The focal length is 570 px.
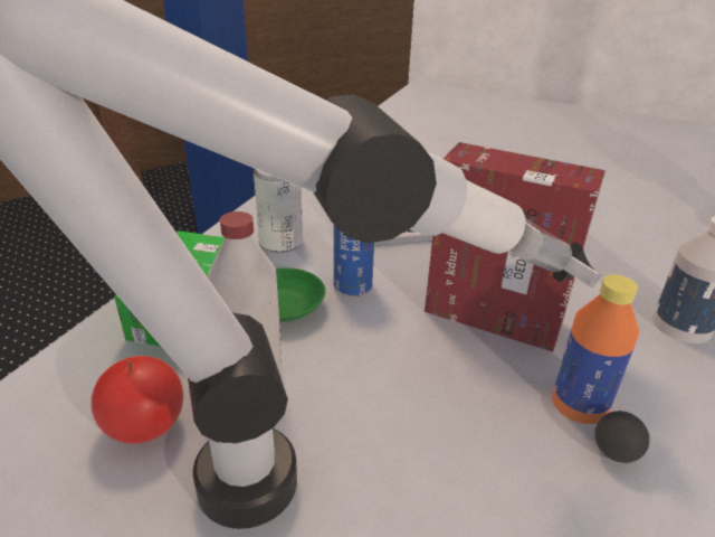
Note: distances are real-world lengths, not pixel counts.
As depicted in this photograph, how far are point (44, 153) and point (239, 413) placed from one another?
0.219m

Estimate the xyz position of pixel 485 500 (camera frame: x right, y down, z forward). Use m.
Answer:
(0.114, 0.207, 0.514)

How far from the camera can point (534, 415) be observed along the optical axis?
23.58 inches

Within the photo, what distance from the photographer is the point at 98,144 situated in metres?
0.310

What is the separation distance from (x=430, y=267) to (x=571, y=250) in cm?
27.3

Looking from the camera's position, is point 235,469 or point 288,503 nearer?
point 235,469

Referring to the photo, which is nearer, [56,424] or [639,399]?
[56,424]

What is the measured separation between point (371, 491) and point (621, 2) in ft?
4.278

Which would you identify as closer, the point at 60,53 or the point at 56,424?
the point at 60,53

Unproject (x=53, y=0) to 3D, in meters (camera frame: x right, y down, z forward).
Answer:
(-0.137, -0.120, 0.259)

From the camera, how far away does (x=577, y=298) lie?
775 mm

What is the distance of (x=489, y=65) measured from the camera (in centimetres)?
152.7

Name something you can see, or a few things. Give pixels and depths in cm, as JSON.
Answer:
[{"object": "bottle", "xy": [598, 352], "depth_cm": 54.2}, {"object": "box", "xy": [505, 279], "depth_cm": 66.2}, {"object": "can", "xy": [278, 213], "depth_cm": 81.3}, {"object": "ball", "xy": [621, 436], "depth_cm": 52.7}]

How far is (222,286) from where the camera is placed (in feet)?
1.750

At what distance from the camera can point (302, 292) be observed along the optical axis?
0.760 m

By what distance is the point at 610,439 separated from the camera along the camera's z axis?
0.532 metres

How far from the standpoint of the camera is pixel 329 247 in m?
0.868

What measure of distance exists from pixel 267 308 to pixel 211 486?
0.166m
